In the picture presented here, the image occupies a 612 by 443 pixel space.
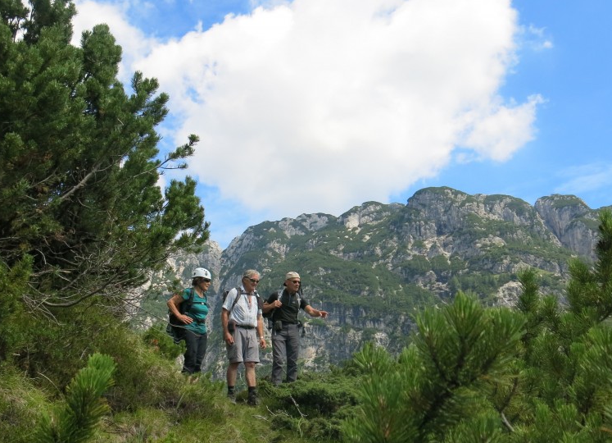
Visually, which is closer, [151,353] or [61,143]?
[61,143]

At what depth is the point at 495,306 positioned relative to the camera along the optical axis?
1910 mm

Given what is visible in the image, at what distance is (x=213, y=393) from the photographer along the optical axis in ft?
23.4

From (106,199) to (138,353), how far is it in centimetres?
245

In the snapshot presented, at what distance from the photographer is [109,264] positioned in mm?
6980

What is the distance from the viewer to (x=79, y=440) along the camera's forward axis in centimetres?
203

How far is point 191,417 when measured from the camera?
639cm

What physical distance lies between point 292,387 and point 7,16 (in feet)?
26.3

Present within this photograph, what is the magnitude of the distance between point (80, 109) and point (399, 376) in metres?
5.78

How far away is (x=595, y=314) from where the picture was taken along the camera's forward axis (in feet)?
15.8

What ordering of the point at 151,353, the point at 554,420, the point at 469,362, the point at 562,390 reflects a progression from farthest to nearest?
the point at 151,353, the point at 562,390, the point at 554,420, the point at 469,362

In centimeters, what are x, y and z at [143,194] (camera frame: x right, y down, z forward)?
(-290, -49, 851)

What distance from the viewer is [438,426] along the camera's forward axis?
1.82 meters

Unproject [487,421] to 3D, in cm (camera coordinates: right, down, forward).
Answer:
(66, 72, 171)

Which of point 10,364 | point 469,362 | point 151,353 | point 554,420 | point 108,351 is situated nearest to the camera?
point 469,362

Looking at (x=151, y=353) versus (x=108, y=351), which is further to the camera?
(x=151, y=353)

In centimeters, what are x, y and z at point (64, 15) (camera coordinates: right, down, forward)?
(-423, -359, 838)

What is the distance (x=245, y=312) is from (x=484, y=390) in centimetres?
776

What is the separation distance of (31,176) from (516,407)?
589 centimetres

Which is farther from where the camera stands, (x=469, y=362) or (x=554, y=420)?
(x=554, y=420)

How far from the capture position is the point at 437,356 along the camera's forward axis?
178 centimetres

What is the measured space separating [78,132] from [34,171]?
0.71 meters

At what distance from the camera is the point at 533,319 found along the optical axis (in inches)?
242
